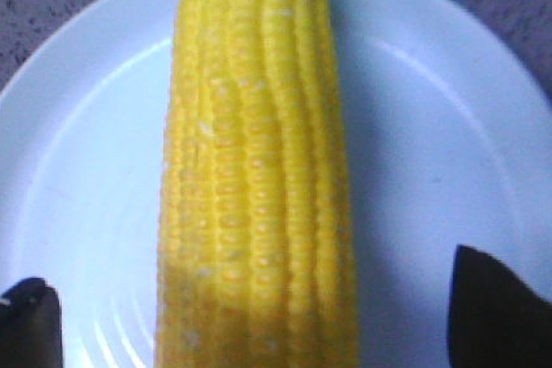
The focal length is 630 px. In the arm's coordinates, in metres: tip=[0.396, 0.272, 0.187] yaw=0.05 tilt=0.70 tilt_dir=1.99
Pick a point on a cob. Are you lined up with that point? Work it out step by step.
Cob: at (257, 354)
Spot straight below the gripper: (286, 321)
Gap right in the image: about -0.005 m
Gap up in the image: about -0.007 m
Image right, in the arm's axes = (cos(yaw), sin(yaw)) = (cos(0.05), sin(0.05)) = (0.999, 0.050)
Image up, in the arm's axes = (-sin(yaw), cos(yaw)) = (-0.050, 0.999)
Move = gap right * image right + gap up * image up = -0.005 * (0.999, 0.050) + (-0.007) * (-0.050, 0.999) = (-0.005, -0.007) m
Target = tip + move = (0.396, 0.272) + (-0.005, -0.007) = (0.391, 0.265) m
Distance to move = sqrt((-0.005)^2 + (-0.007)^2) = 0.009 m
Lined up (within 0.02 m)? 0.009 < 0.02, so yes
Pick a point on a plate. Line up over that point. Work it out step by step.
Plate: at (463, 157)
Spot straight below the gripper: (286, 321)
Gap right in the image: about 0.040 m
Gap up in the image: about 0.043 m
Image right, in the arm's axes = (cos(yaw), sin(yaw)) = (cos(0.05), sin(0.05)) = (0.999, 0.050)
Image up, in the arm's axes = (-sin(yaw), cos(yaw)) = (-0.050, 0.999)
Move = gap right * image right + gap up * image up = 0.040 * (0.999, 0.050) + 0.043 * (-0.050, 0.999) = (0.038, 0.045) m
Target = tip + move = (0.396, 0.272) + (0.038, 0.045) = (0.434, 0.317) m
Distance to move = sqrt(0.038^2 + 0.045^2) = 0.059 m
Lined up before moving (within 0.02 m)? 0.059 >= 0.02, so no
